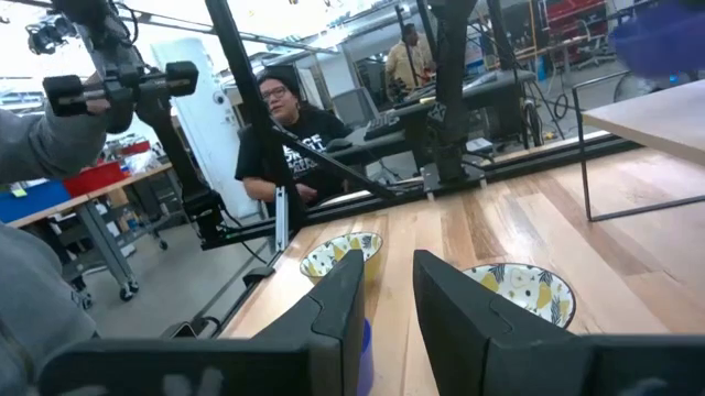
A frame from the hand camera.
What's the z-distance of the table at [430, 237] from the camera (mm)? 578
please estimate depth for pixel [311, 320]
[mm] 64
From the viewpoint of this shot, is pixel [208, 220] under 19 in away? no
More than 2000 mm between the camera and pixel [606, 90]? yes
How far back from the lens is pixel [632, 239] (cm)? 40.9
